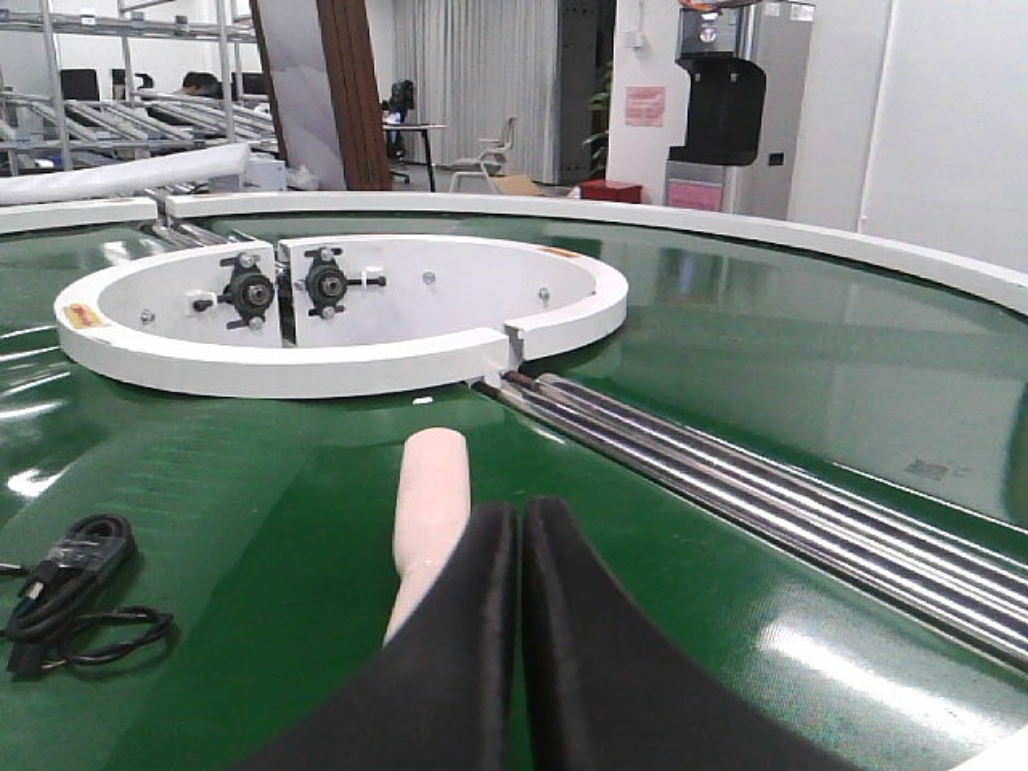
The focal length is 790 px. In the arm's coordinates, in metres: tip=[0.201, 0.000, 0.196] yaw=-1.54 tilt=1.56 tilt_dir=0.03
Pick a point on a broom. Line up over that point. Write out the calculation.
Broom: at (431, 506)
Where the gripper would land: below the picture
Error right in the picture ≈ -0.035 m
Error up in the picture ≈ 0.237 m
Picture right, in the arm's axes = (cos(yaw), sin(yaw)) = (cos(-1.54), sin(-1.54)) = (0.031, -1.000)
Picture up, in the arm's axes = (-sin(yaw), cos(yaw)) = (1.000, 0.031)
Move = error right × picture right + error up × picture up = -0.035 × (0.031, -1.000) + 0.237 × (1.000, 0.031) = (0.236, 0.042) m
Goal = tip + move = (0.201, 0.000) + (0.236, 0.042) = (0.437, 0.042) m
Length of the move = √(0.236² + 0.042²) = 0.240 m
Lined up to begin with (within 0.02 m)? 0.240 ≥ 0.02, so no
